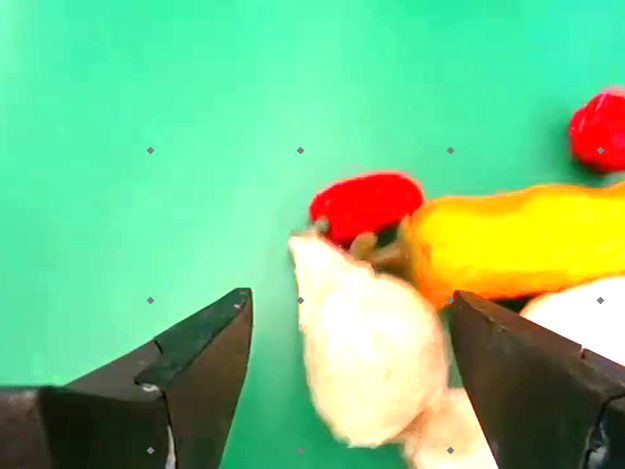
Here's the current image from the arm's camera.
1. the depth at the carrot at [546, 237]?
0.124 m.
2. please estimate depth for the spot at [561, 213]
0.128 m.
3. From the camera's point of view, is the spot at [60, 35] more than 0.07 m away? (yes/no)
Yes.
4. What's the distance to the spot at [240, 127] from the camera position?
0.166 m.
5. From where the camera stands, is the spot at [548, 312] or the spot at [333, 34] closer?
The spot at [548, 312].
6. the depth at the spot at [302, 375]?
0.132 m.
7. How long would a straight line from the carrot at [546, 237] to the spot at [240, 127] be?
0.114 m.
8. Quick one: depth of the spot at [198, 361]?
0.071 m.
